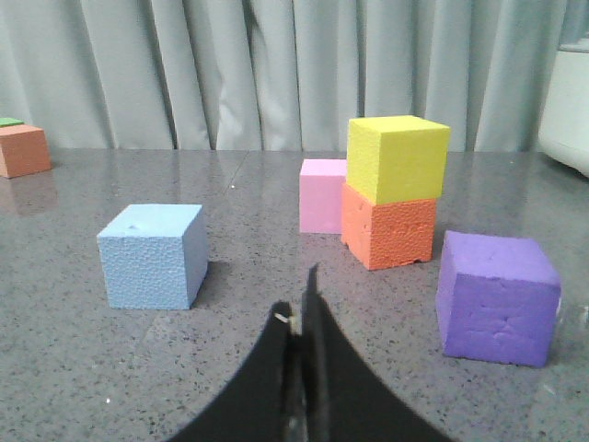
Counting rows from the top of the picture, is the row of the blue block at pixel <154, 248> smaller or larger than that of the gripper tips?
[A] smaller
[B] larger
A
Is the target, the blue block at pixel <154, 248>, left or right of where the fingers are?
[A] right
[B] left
B
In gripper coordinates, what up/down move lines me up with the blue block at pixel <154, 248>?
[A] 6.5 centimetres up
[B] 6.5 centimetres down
B
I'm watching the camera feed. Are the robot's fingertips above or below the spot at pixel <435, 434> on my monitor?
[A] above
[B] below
A
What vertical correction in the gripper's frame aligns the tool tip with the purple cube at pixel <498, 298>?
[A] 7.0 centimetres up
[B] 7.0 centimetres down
B
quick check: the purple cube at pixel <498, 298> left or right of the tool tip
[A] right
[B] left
A
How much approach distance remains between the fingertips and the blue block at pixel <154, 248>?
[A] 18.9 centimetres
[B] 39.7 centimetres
A
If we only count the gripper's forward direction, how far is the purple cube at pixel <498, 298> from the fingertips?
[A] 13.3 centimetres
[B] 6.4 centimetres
A
